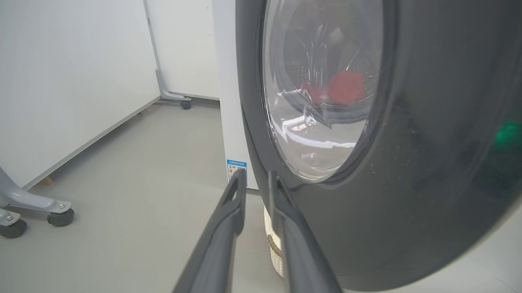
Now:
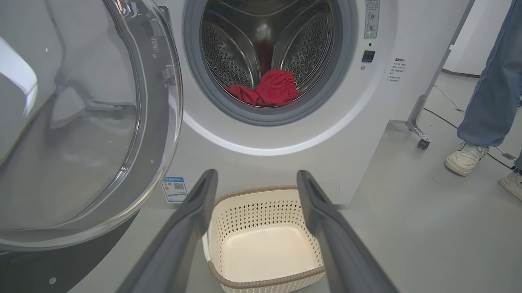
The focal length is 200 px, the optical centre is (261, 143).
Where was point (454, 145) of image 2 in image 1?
out of view
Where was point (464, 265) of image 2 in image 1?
out of view
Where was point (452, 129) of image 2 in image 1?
out of view
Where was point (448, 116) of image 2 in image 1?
out of view
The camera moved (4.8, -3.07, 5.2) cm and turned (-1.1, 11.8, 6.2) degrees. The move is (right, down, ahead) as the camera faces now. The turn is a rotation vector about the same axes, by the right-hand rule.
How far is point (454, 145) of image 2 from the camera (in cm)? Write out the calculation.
In image 1: out of view, so can't triangulate
Estimated depth ≈ 103.8 cm
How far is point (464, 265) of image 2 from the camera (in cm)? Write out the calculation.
In image 1: out of view, so can't triangulate
Estimated depth ≈ 49.8 cm
